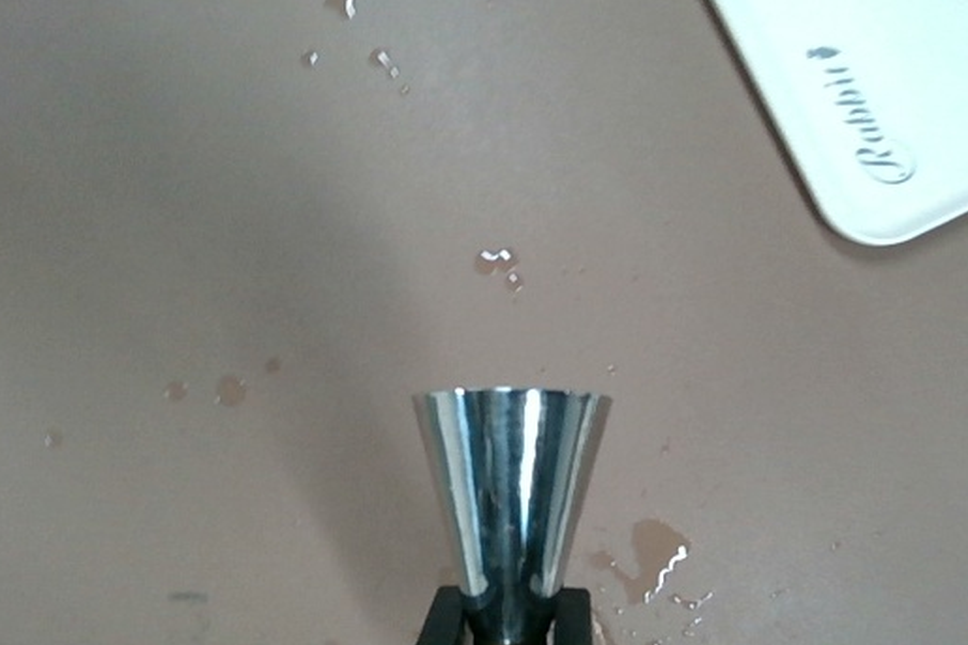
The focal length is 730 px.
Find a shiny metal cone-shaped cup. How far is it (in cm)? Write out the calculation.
Pixel: (510, 450)
Edge pixels: (512, 388), (512, 644)
Size in pixels = 644 - 388 = 256 px
Real size ≈ 4.9 cm
Depth = focal length * real size / size in pixels = 730 * 4.9 / 256 = 14.0 cm
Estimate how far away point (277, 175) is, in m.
0.39
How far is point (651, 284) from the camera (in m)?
0.38
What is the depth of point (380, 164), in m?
0.39
